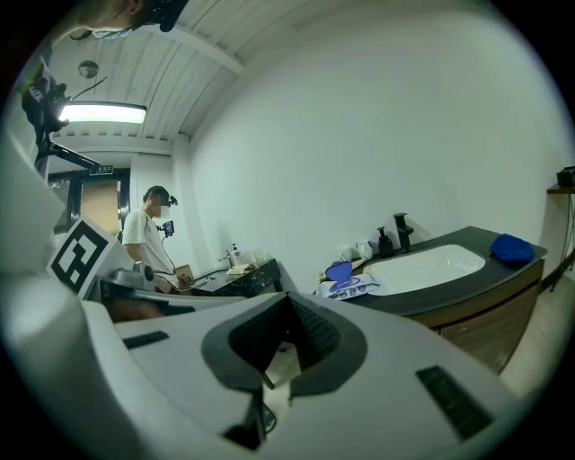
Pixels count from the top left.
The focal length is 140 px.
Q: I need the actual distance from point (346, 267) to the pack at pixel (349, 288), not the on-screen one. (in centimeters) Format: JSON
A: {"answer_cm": 12.2}
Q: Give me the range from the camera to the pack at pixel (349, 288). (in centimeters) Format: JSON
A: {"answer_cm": 37.0}
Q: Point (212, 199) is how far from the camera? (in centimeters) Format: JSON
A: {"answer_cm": 132.3}
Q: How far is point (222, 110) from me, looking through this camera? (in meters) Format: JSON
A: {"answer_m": 1.102}
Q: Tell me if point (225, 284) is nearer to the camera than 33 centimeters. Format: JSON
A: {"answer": false}
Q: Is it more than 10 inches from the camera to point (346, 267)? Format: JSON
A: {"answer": true}
